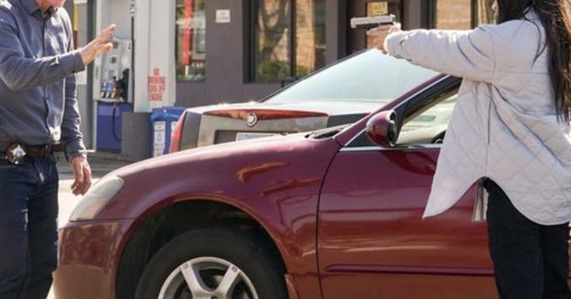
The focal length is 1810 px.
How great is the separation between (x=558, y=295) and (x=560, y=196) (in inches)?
15.4

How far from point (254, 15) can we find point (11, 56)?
2267 cm

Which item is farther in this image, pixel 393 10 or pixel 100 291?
pixel 393 10

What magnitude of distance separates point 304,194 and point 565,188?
1382 mm

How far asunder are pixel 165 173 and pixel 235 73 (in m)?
22.4

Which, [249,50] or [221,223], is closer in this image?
[221,223]

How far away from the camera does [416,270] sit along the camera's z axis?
6.76 m

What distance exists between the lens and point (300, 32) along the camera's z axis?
29.0m

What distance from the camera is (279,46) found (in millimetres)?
29374

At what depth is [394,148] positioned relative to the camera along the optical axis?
271 inches

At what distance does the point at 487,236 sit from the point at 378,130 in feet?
2.13

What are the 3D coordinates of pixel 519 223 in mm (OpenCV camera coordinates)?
(764, 241, 5880)

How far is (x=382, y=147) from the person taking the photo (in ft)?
22.6

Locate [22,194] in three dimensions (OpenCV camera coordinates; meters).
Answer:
(-1.04, 0.18, 7.17)

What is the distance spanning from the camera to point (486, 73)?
5911mm

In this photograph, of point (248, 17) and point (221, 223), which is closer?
point (221, 223)

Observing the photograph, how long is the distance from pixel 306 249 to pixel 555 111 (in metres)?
1.42

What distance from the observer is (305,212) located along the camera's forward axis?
23.0 feet

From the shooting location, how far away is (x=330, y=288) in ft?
22.9

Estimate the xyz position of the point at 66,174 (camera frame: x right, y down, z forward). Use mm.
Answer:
(-2675, 312, 22128)

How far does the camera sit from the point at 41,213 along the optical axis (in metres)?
7.33
